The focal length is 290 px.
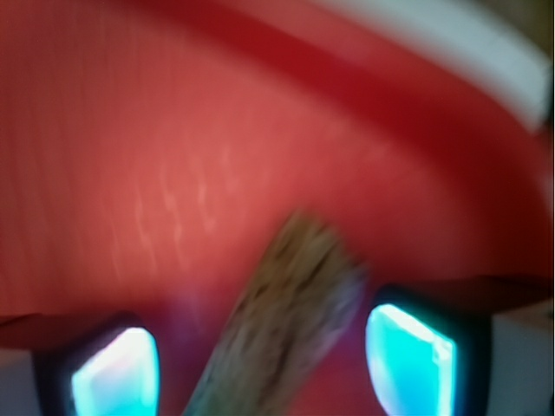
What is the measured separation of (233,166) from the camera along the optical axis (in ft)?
0.268

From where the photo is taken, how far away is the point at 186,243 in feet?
0.266

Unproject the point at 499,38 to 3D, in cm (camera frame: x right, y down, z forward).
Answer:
(7.6, -5.6, 8.2)

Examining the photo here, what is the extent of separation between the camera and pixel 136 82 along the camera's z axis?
8.3 centimetres

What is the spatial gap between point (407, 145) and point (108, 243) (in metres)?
0.091

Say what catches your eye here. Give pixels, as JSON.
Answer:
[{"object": "wood chip", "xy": [286, 321]}]

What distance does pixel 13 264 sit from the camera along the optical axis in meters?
0.081

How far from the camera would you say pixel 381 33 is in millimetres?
82

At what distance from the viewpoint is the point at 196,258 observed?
81 mm

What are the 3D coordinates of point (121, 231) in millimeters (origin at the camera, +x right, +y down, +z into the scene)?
(-41, 6, 81)

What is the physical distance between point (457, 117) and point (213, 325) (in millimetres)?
93

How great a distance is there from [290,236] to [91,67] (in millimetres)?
79

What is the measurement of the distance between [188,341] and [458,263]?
76 millimetres

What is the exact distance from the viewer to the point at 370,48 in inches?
3.22

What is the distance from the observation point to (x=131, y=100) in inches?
3.26
